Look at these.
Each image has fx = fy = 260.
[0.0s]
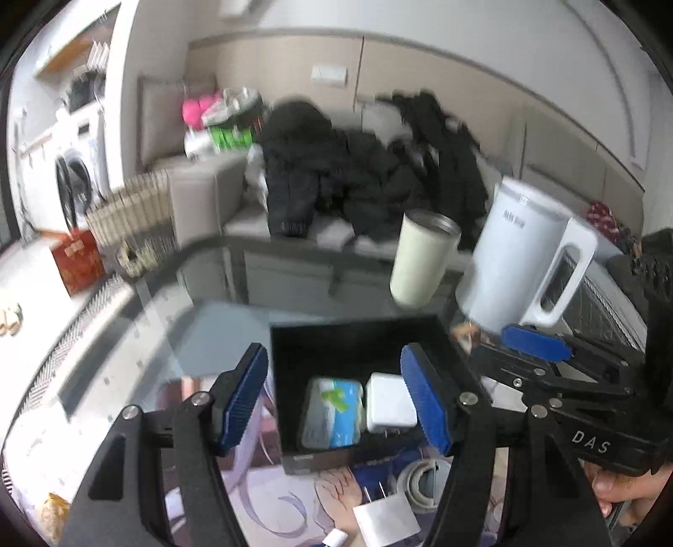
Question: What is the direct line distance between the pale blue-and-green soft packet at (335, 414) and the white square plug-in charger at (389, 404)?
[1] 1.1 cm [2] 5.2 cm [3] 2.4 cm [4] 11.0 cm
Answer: 2

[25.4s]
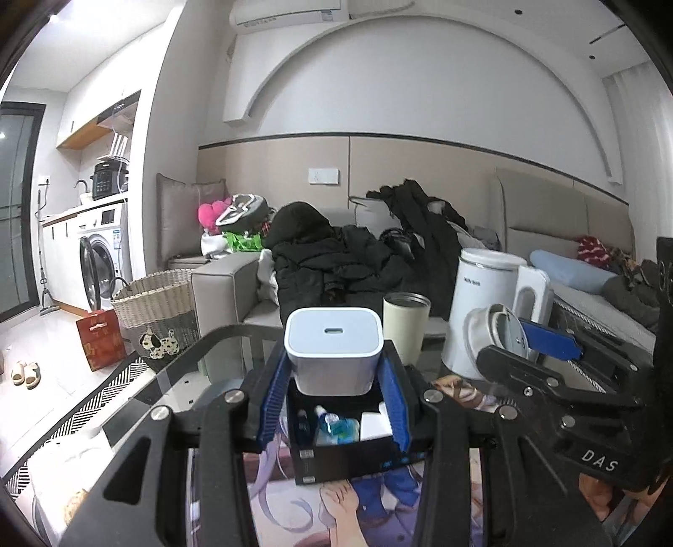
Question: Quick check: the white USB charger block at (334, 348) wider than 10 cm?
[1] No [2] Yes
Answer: 1

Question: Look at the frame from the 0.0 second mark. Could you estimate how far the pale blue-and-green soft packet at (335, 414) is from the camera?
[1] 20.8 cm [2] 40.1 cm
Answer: 1

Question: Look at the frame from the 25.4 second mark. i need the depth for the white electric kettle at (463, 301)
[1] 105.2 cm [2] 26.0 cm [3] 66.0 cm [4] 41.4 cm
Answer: 4

